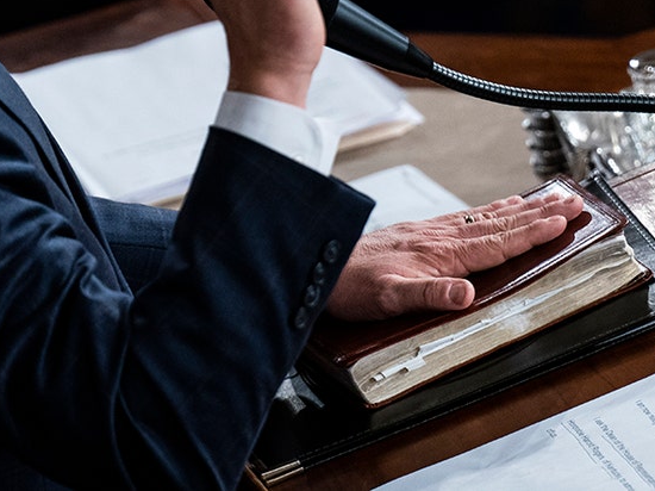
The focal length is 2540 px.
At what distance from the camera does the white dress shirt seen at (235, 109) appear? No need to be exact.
142 centimeters
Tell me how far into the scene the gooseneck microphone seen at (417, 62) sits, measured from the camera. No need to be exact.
153 centimeters
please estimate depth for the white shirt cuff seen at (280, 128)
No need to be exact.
142 centimeters
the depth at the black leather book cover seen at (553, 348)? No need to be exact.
157 centimeters
